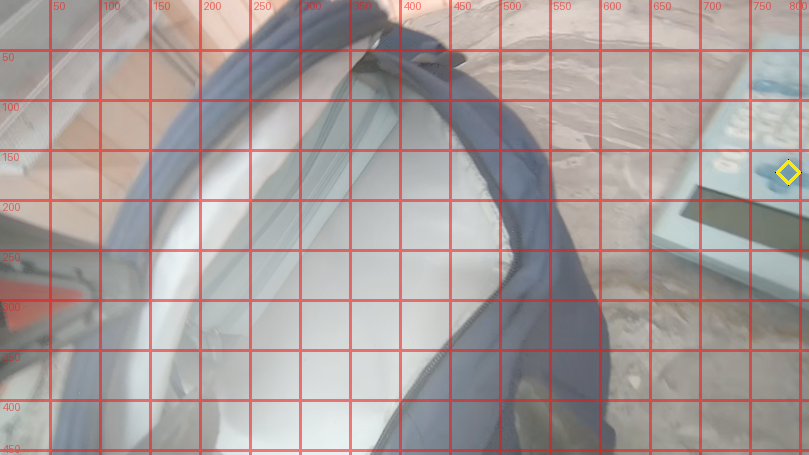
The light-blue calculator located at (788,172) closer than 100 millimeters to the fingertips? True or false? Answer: False
